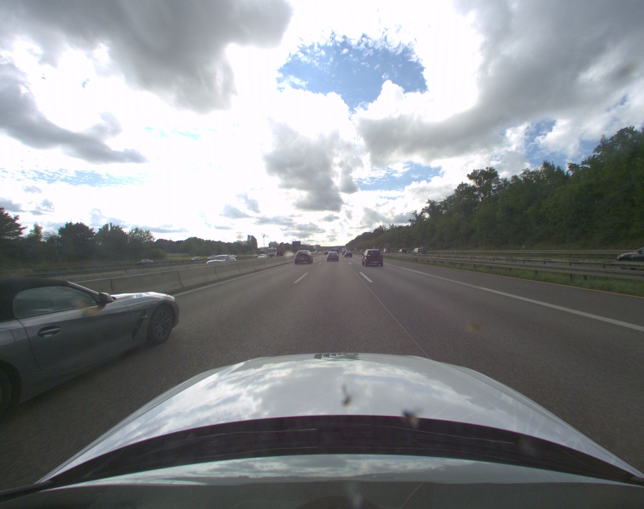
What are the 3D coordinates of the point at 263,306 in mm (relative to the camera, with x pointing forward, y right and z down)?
(7799, -1642, 1434)

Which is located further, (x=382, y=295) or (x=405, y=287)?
(x=405, y=287)

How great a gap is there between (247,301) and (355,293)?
369 cm

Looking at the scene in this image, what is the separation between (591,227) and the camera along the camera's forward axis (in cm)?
2673

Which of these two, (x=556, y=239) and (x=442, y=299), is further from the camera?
(x=556, y=239)

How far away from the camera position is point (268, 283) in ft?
43.2

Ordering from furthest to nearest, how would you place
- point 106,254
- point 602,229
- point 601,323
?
1. point 106,254
2. point 602,229
3. point 601,323

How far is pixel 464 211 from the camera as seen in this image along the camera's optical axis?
61.4 meters

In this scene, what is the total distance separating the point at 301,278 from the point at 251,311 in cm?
852

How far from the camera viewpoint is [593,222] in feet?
88.6

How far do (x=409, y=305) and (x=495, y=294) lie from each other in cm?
353

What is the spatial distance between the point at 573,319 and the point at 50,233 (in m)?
71.3

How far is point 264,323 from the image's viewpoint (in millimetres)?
5866

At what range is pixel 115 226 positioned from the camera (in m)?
63.1

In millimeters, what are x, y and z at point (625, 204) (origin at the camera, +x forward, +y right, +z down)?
(24502, 28703, -4613)

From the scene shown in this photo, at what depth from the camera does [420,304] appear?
7.40 m

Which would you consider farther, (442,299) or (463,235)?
(463,235)

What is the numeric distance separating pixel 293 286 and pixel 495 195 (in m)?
59.1

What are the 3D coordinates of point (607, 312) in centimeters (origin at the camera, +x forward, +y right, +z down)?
(593, 646, 130)

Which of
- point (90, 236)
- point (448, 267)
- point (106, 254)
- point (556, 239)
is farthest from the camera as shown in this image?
point (106, 254)

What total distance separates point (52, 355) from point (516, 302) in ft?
30.3

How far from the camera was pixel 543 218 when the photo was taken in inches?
1357

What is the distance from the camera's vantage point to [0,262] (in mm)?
41195
